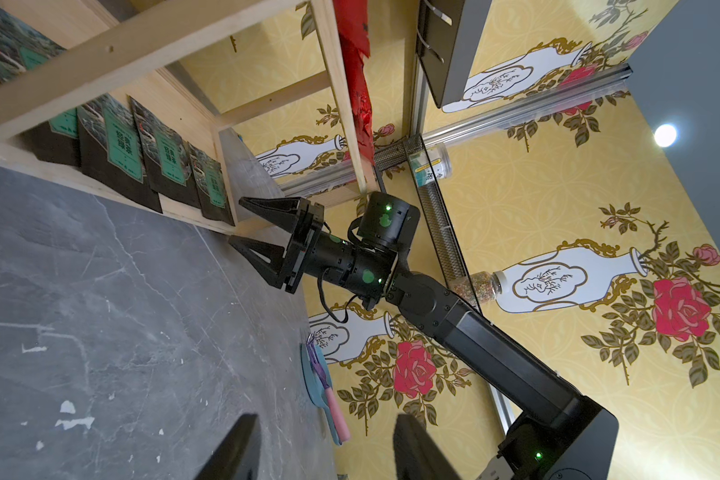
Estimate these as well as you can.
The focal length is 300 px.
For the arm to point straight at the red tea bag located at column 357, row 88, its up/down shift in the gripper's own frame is 9cm up.
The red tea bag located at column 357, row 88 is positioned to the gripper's right.
